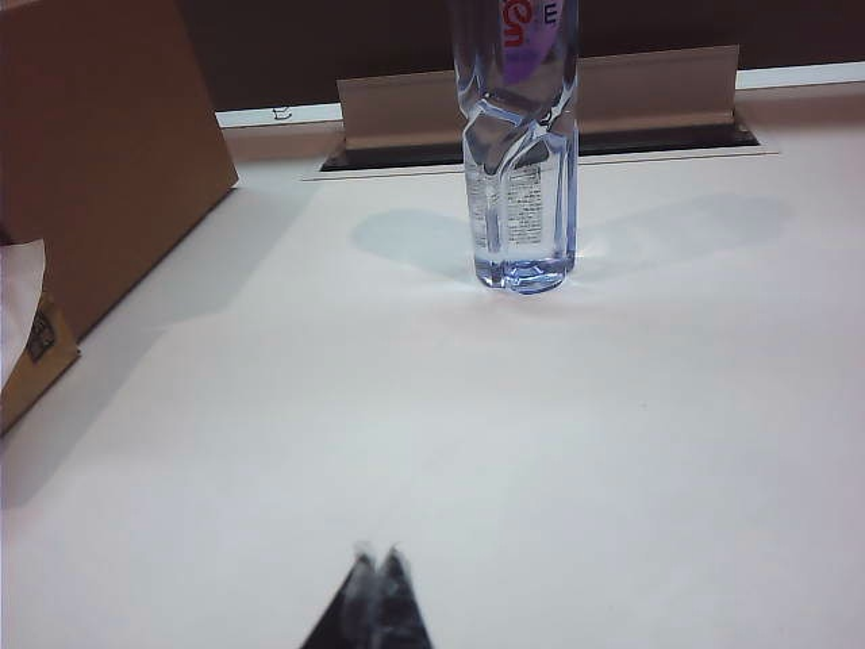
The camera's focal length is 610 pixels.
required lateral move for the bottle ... Right
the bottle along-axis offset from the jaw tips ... 255 mm
